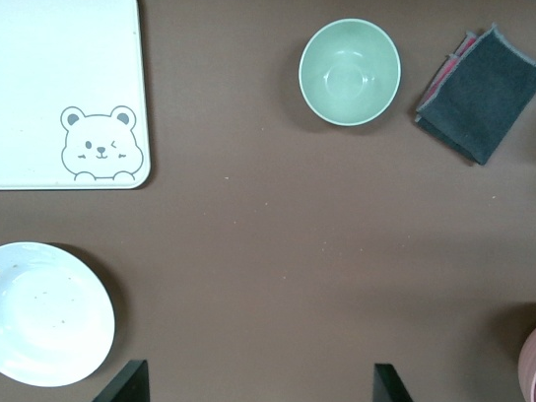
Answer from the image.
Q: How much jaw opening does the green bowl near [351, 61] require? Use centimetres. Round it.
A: 12 cm
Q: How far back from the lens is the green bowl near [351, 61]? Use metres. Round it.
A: 0.48 m
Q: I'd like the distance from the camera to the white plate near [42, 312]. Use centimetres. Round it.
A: 58 cm
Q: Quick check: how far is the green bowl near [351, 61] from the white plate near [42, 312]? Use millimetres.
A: 575 mm
